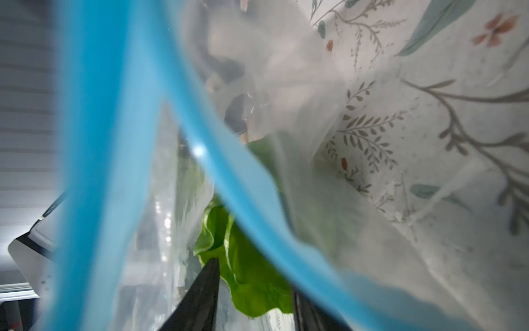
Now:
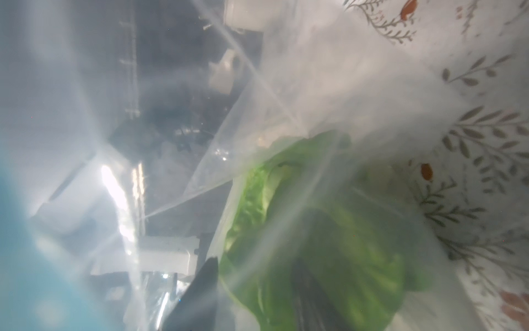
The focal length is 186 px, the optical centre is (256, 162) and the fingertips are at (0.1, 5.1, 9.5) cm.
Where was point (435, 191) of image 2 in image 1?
[349, 176]
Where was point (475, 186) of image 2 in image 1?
[366, 170]
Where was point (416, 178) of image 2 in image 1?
[339, 168]
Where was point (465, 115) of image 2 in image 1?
[358, 121]
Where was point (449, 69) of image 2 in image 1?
[350, 90]
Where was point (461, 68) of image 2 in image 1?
[355, 89]
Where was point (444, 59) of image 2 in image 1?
[347, 83]
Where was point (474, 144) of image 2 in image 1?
[364, 141]
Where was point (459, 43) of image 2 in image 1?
[353, 72]
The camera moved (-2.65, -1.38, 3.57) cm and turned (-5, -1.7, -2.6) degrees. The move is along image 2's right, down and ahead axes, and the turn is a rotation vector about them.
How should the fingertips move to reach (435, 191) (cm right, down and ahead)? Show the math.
In image 1: (349, 176)
Lens distortion: small
With the camera's turn undone = (349, 176) rotated by (5, 1.7, 2.6) degrees = (355, 164)
Parallax in x = 355 − 435 = -80 px
Pixels from centre = 355 − 256 = 99 px
Depth = (focal length × move right − pixels from centre × move ahead) ÷ parallax = (186 × (-2.65) − 99 × 3.57) ÷ (-80) = (-492.9 − 353.43) ÷ (-80) = -846.33 ÷ (-80) = 10.6 cm
Right of the camera ≈ 10.3 cm
Down from the camera ≈ 1.5 cm
From the fingertips = (right, down, depth) − fingertips = (10.3, 1.5, 10.6) − (0.1, 5.1, 9.5) = (10.2, -3.6, 1.1) cm
Would closing now pinch that exact spot? no
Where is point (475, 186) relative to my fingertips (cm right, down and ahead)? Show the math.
In image 1: (366, 170)
Lens distortion: small
With the camera's turn undone = (366, 170) rotated by (5, 1.7, 2.6) degrees = (373, 159)
Parallax in x = 373 − 475 = -102 px
Pixels from centre = 373 − 256 = 117 px
Depth = (focal length × move right − pixels from centre × move ahead) ÷ parallax = (186 × (-2.65) − 117 × 3.57) ÷ (-102) = (-492.9 − 417.69) ÷ (-102) = -910.59 ÷ (-102) = 8.9 cm
Right of the camera = (x − centre x) × depth ÷ focal length = (475 − 256) × 8.9 ÷ 186 = 10.5 cm
Down from the camera = (y − centre y) × depth ÷ focal length = (186 − 162) × 8.9 ÷ 186 = 1.1 cm
From the fingertips = (right, down, depth) − fingertips = (10.5, 1.1, 8.9) − (0.1, 5.1, 9.5) = (10.4, -4.0, -0.6) cm
Would closing now pinch that exact spot? no
